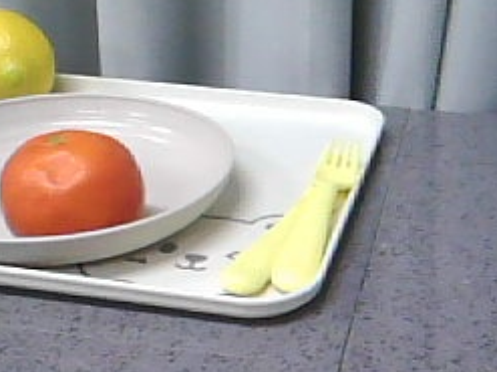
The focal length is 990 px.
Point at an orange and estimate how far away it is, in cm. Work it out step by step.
Position in the image: (71, 183)
Edge pixels: (1, 193), (140, 169)
Apparent span = √((140 − 1)² + (193 − 169)²) = 141 px
Actual span ≈ 6.8 cm
Depth = focal length × actual span / apparent span = 990 × 6.8 / 141 = 47.7 cm
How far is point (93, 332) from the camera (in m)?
0.46
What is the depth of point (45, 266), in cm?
48.8
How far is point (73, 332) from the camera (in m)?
0.46
